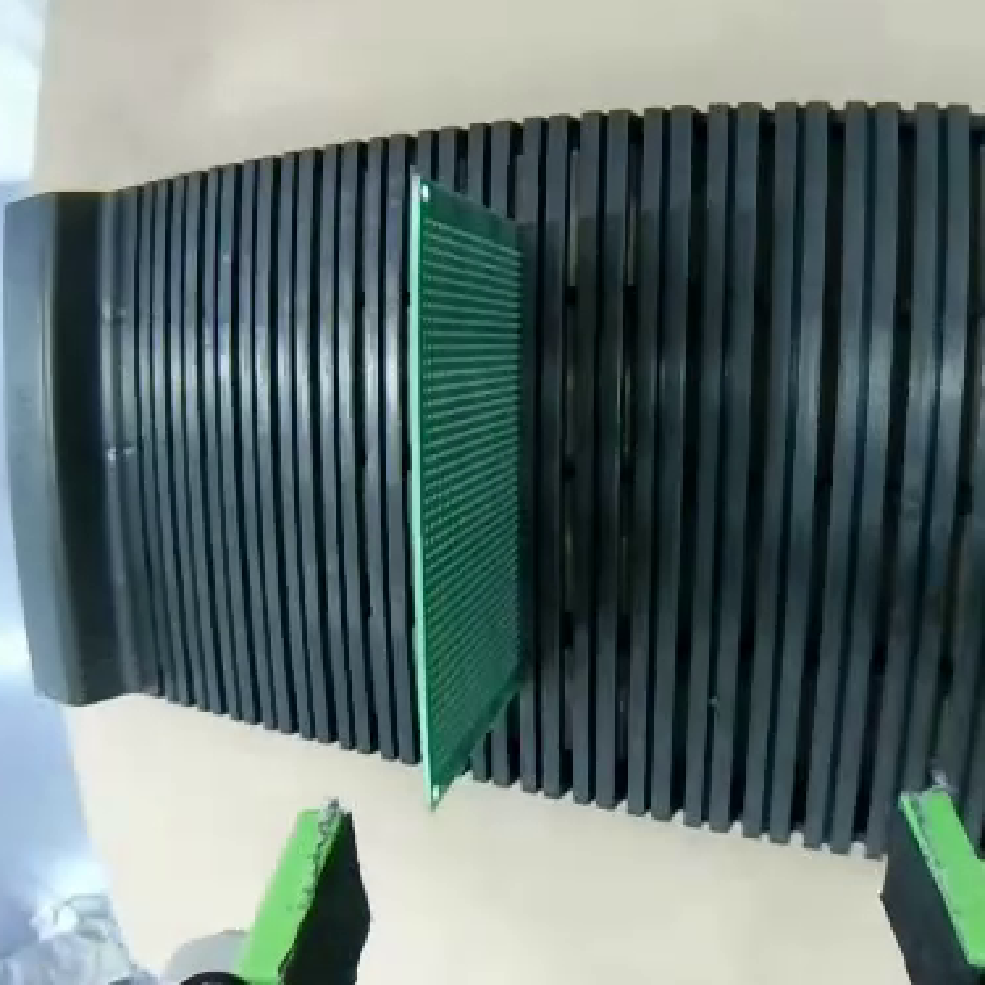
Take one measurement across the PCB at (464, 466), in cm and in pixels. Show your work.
Physical size ≈ 12.3 cm
Endpoints: (463, 773), (466, 198)
Size in pixels = √((466 - 463)² + (773 - 198)²) = 575 px
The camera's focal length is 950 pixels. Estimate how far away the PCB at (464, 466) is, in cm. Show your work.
Depth = focal length · physical size / size in pixels = 950 · 12.3 / 575 = 20.3 cm
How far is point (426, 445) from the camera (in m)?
0.173
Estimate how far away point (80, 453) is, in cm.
28.3
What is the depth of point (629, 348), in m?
0.226
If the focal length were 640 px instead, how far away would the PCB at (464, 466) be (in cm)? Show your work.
Depth = focal length · physical size / size in pixels = 640 · 12.3 / 575 = 13.7 cm
